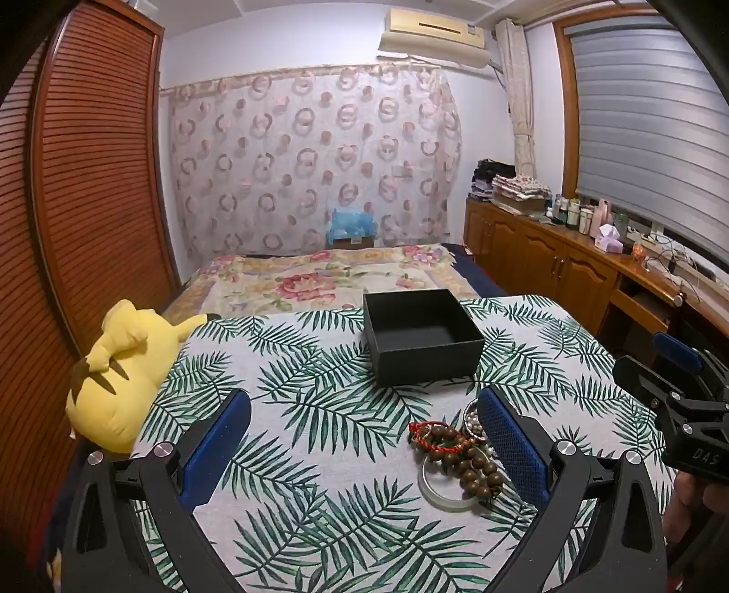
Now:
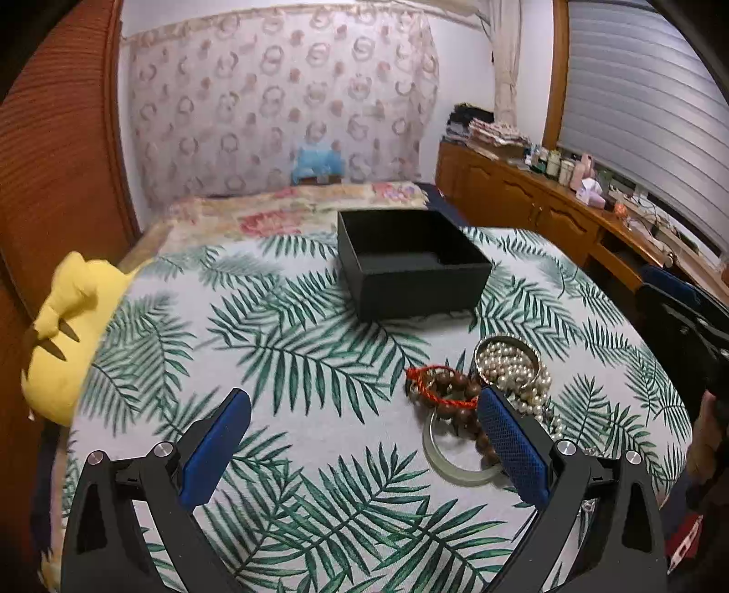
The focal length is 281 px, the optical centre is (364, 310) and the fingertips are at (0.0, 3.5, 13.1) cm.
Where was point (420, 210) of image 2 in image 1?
[431, 291]
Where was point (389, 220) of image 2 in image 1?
[405, 300]
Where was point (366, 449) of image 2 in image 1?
[374, 479]
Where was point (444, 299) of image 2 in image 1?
[446, 369]
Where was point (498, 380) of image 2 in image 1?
[482, 433]
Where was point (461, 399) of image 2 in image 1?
[451, 447]
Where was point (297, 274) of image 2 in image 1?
[330, 346]
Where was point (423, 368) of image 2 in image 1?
[423, 423]
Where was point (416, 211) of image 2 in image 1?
[427, 292]
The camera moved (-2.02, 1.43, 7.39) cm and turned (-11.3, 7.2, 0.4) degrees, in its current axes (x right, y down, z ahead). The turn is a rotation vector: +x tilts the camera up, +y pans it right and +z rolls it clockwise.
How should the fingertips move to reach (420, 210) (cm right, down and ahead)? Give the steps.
Same point in image 1: (431, 291)
Lens distortion: too large to triangulate
Estimated depth ~ 32.4 cm
Right of the camera ~ 6.8 cm
Down from the camera ~ -12.2 cm
From the fingertips = (right, down, depth) - fingertips = (6.8, -12.2, 32.4) - (0.0, 3.5, 13.1) = (6.8, -15.7, 19.3) cm
Between the fingers? no
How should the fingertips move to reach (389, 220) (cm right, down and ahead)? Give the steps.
Same point in image 1: (405, 300)
Lens distortion: too large to triangulate
Estimated depth ~ 32.2 cm
Right of the camera ~ 3.0 cm
Down from the camera ~ -10.7 cm
From the fingertips = (right, down, depth) - fingertips = (3.0, -10.7, 32.2) - (0.0, 3.5, 13.1) = (3.0, -14.2, 19.1) cm
Between the fingers? no
